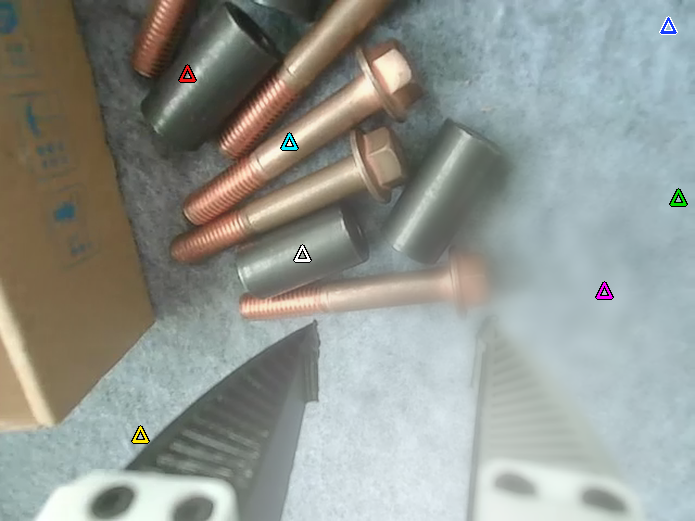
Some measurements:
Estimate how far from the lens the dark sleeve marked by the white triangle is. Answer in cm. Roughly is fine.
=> 13 centimetres
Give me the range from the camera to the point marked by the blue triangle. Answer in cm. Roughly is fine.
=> 11 centimetres
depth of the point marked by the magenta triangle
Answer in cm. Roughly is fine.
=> 14 centimetres
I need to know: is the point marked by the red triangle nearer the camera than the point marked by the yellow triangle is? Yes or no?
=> yes
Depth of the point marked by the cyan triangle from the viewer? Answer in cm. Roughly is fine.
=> 13 centimetres
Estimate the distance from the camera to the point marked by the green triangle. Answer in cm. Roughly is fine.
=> 13 centimetres
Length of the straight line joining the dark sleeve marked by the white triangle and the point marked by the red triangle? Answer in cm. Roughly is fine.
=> 5 centimetres
